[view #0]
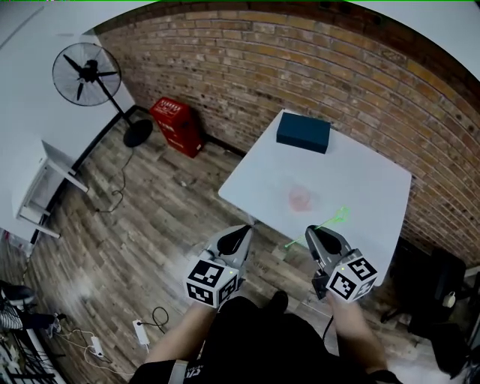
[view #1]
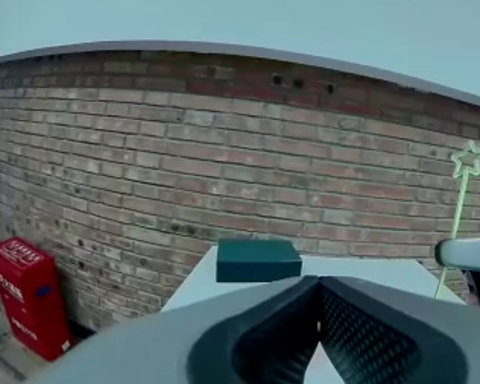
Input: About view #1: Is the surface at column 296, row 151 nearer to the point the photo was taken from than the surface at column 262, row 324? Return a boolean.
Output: false
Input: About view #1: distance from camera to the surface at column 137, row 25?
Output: 0.677 m
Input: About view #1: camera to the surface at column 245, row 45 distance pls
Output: 0.615 m
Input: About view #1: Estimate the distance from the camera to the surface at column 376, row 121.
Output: 0.687 m
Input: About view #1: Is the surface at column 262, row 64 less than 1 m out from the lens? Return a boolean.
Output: true
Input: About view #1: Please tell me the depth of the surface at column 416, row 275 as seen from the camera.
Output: 0.617 m
